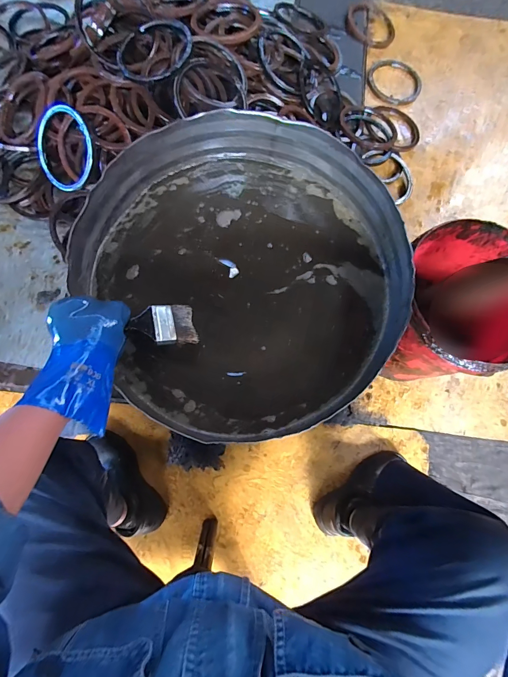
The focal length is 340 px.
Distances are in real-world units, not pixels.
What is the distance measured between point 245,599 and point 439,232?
0.73 metres

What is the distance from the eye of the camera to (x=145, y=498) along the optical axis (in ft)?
2.58

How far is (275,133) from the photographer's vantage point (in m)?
0.66

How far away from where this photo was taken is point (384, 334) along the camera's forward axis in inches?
24.08

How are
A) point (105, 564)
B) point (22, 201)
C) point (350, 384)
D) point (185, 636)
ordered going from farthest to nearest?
point (22, 201)
point (350, 384)
point (105, 564)
point (185, 636)

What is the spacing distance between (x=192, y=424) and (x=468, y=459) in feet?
2.42

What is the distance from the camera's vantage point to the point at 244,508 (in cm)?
82.8

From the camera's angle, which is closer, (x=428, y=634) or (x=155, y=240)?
(x=428, y=634)

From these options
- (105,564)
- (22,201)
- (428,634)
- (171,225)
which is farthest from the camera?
(22,201)

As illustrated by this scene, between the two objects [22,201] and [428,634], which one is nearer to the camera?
[428,634]

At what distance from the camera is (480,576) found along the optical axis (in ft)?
1.23

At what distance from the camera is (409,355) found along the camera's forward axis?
2.356 ft

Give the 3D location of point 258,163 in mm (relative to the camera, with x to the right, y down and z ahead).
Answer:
(9, -373, 715)

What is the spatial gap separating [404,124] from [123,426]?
1.29m

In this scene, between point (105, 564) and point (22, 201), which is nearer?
point (105, 564)

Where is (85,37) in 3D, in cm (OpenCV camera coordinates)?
(-44.2, -78.8, 88.0)

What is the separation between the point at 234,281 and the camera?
2.096 feet

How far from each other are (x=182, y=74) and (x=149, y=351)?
0.73 m

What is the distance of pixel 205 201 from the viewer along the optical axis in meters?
0.68

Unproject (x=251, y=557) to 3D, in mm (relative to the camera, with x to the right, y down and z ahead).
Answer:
(-6, 529, 812)

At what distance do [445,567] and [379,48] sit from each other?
1605mm

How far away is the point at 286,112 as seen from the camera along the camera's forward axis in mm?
941

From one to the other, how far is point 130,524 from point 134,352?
0.39 metres
